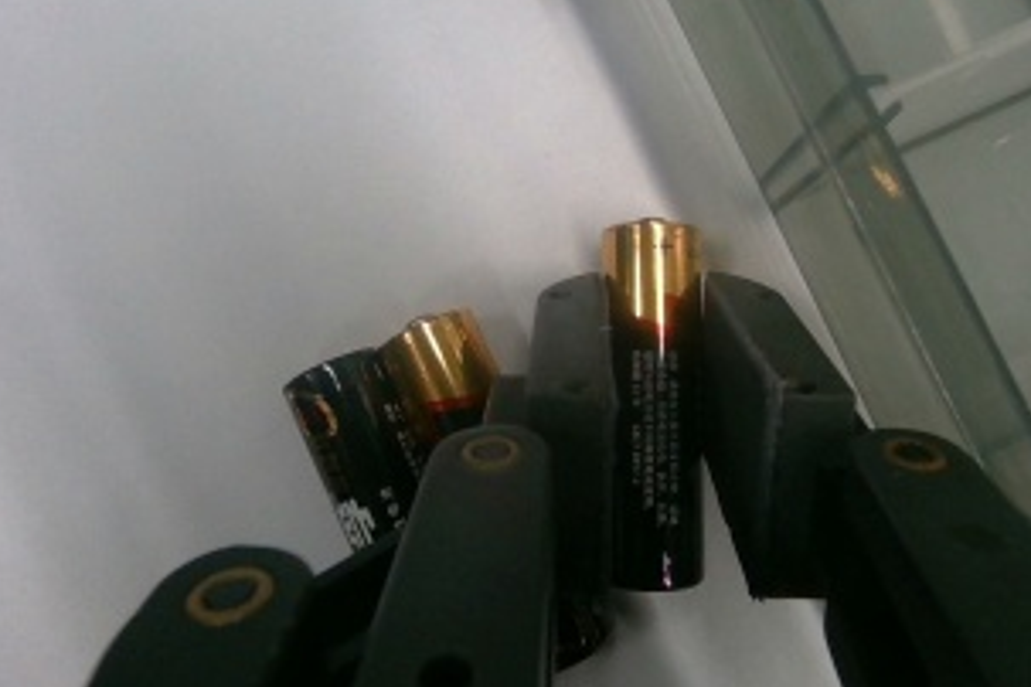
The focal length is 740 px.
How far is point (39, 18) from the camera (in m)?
0.116
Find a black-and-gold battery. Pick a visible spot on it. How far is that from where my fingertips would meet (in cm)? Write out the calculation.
Where the fingertips would meet: at (642, 348), depth: about 11.2 cm
Black-and-gold battery: at (352, 416), depth: about 9.7 cm
Ahead = object depth - fingertip depth = 9.7 - 11.2 = -1.5 cm
Right of the fingertips: about -3.9 cm
Down from the fingertips: about 0.8 cm
Straight-line distance = sqrt(ahead^2 + right^2 + down^2) = sqrt((-1.5)^2 + (-3.9)^2 + 0.8^2) = 4.3 cm
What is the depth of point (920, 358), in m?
0.078
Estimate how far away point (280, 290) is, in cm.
11.3
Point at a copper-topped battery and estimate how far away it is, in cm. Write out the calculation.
Location: (444, 365)
Edge pixels: (407, 397), (486, 344)
Span in pixels = sqrt((486 - 407)^2 + (397 - 344)^2) = 95 px
Actual span: about 1.3 cm
Depth = focal length * actual span / span in pixels = 740 * 1.3 / 95 = 10.1 cm
